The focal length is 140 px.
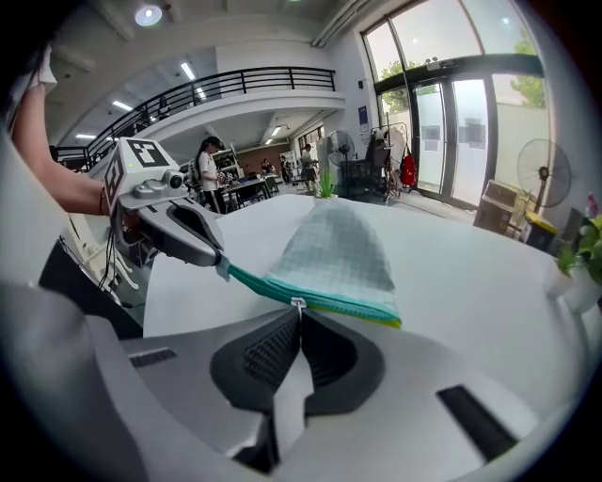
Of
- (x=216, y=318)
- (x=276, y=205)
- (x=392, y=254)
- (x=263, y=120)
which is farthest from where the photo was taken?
(x=263, y=120)

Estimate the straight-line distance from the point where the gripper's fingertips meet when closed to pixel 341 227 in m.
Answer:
0.110

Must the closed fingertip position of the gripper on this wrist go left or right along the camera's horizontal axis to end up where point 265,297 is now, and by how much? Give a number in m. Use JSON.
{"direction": "left", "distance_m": 0.038}

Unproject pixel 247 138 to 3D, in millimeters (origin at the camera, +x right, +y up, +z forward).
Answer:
(-1940, 3612, 4390)

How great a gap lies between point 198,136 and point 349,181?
445.0 cm

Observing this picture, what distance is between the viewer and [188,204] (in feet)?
0.520

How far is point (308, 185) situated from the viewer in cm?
458.6

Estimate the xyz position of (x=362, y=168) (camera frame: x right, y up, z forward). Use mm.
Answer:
(1353, 1526, 2782)

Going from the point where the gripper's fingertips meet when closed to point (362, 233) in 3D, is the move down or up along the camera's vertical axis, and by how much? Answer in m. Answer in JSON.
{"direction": "up", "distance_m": 0.057}

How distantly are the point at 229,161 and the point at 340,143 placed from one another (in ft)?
10.060

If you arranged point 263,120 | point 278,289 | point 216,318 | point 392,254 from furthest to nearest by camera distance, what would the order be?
point 263,120 > point 392,254 > point 216,318 > point 278,289

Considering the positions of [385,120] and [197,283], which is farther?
[385,120]

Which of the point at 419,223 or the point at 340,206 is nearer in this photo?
the point at 340,206

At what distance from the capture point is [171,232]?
0.359 ft

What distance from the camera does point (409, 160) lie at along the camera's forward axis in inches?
84.14

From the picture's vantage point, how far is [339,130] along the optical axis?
3.664 m

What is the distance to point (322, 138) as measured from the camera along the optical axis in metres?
3.835

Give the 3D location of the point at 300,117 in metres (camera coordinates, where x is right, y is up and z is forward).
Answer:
(-0.012, 3.880, 3.754)

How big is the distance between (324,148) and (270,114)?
1.886 meters

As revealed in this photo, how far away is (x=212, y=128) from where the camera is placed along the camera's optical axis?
9.410 ft

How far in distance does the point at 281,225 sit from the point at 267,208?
19.4 cm

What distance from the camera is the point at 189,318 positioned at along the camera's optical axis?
148 mm

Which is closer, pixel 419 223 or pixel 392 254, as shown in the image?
pixel 392 254

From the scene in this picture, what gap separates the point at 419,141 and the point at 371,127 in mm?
1190

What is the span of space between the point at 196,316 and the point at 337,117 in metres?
5.182

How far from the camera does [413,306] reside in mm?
121

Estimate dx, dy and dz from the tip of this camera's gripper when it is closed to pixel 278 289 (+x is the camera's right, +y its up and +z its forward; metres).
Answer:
(-0.014, 0.004, 0.021)
